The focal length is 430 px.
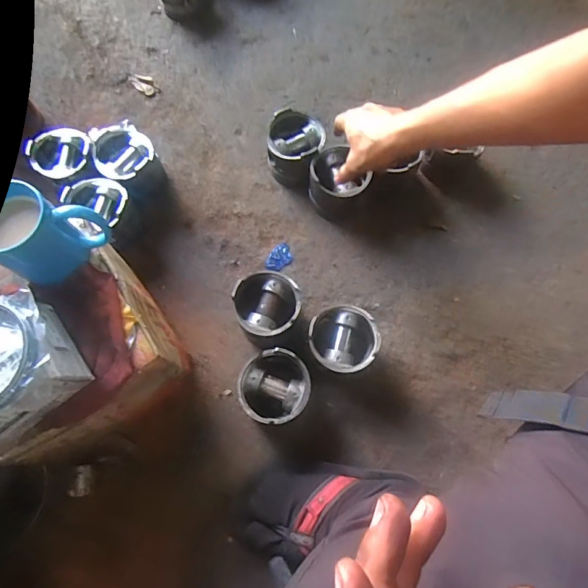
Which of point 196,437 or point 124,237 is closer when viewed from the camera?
point 196,437

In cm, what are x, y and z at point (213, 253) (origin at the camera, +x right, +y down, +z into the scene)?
(-13.2, -6.6, 70.0)

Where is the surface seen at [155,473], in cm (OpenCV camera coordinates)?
(-19.2, 24.9, 59.3)

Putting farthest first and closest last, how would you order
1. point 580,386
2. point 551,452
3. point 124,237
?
1. point 124,237
2. point 580,386
3. point 551,452

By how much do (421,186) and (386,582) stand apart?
0.681 m

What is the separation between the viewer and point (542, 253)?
69.8 centimetres

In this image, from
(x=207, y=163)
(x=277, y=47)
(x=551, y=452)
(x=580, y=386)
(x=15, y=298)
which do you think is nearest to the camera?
(x=551, y=452)

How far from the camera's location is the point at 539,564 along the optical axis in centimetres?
21.7

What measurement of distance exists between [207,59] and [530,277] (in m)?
0.711

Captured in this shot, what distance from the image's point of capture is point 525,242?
707mm

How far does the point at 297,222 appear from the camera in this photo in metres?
0.719

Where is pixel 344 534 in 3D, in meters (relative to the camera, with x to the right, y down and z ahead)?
(0.045, 0.213, 0.378)

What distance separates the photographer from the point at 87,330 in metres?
0.475

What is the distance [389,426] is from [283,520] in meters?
0.194

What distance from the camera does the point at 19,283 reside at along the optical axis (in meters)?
0.492

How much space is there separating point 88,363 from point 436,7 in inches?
36.64

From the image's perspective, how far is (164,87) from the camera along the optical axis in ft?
2.677

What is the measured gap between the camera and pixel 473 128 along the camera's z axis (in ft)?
1.359

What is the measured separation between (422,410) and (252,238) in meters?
0.377

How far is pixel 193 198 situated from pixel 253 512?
0.500 m

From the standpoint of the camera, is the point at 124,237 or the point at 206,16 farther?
the point at 206,16

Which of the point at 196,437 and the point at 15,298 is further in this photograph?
the point at 196,437

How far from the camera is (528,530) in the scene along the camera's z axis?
23.0cm
